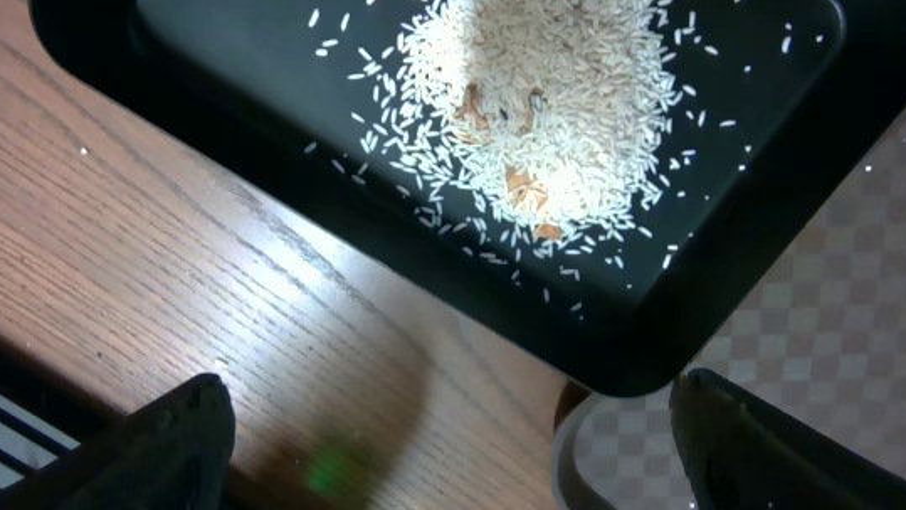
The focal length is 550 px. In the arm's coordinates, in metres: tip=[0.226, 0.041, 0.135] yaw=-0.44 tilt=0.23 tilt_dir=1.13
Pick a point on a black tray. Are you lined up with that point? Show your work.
Black tray: at (172, 27)
Where the gripper would land: (445, 210)
Error right in the image ≈ -0.111 m
Error up in the image ≈ 0.074 m
Image right, in the arm's axes = (cos(yaw), sin(yaw)) = (cos(-0.44), sin(-0.44)) = (0.905, -0.426)
Image up, in the arm's axes = (-sin(yaw), cos(yaw)) = (0.426, 0.905)
Move = error right · image right + error up · image up = -0.111 · (0.905, -0.426) + 0.074 · (0.426, 0.905) = (-0.069, 0.114) m
Target = tip + move = (0.226, 0.041) + (-0.069, 0.114) = (0.157, 0.155) m
Distance to move = √((-0.069)² + 0.114²) = 0.133 m
Lined up (within 0.02 m)? 0.133 ≥ 0.02, so no
